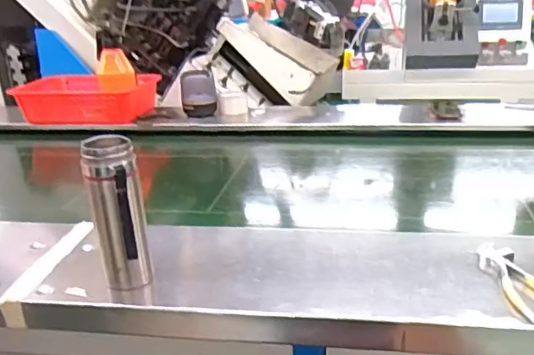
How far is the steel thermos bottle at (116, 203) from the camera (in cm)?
72.9
